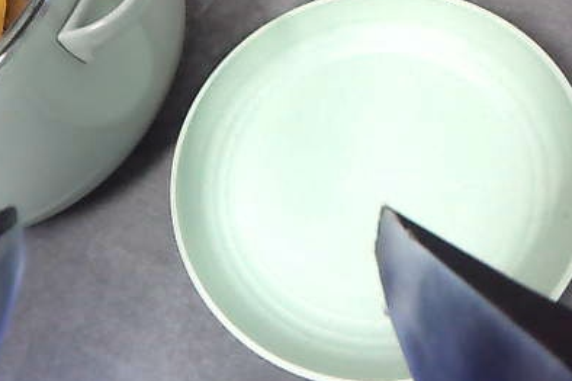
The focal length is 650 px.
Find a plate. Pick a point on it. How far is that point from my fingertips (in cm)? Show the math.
Where the fingertips would meet: pixel (199, 223), depth ~ 13.4 cm
Plate: pixel (407, 99), depth ~ 34.5 cm
Forward = object depth - fingertip depth = 34.5 - 13.4 = 21.1 cm
Right of the fingertips ~ 10.9 cm
Down from the fingertips ~ -2.5 cm
Total distance = sqrt(forward**2 + right**2 + down**2) = sqrt(21.1**2 + 10.9**2 + (-2.5)**2) = 23.9 cm
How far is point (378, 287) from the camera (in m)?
0.31
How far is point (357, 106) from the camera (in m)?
0.35
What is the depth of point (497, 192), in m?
0.31
